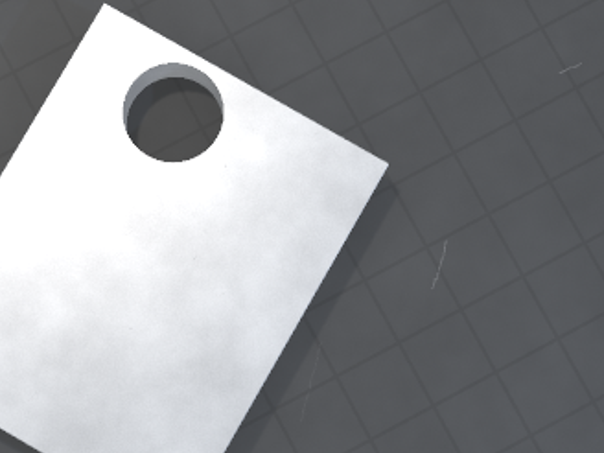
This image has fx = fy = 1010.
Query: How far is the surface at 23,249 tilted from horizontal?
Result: Around 0 degrees
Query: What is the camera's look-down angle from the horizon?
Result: Around 80 degrees
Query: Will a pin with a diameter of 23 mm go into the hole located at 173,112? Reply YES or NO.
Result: YES
